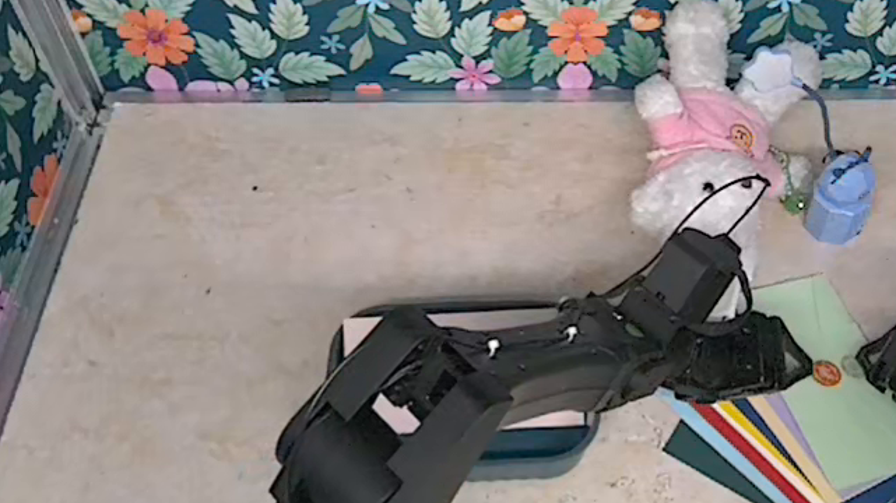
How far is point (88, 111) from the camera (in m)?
1.245
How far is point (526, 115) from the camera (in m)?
1.208
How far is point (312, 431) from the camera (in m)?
0.594
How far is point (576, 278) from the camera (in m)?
1.057
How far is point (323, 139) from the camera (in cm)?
119.7
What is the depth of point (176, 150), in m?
1.182
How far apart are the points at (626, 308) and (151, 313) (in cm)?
52.2
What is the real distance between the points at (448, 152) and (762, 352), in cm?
46.3
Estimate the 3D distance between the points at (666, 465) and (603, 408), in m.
0.217
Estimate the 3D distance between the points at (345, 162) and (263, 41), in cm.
17.9
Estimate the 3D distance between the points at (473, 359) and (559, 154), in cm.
57.9
